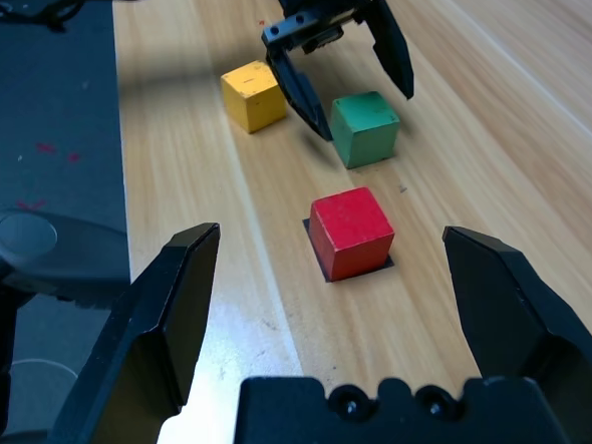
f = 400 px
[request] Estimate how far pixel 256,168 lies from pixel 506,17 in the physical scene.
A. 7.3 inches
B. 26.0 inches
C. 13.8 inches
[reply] C
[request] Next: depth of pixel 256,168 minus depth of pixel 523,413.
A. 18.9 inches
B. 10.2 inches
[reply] B
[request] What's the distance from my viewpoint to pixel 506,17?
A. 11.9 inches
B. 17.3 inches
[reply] B
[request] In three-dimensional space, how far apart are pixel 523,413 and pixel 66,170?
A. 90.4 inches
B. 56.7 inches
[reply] B
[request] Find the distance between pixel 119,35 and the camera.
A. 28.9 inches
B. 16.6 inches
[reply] B
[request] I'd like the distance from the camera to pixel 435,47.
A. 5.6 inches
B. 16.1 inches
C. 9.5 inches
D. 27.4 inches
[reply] B
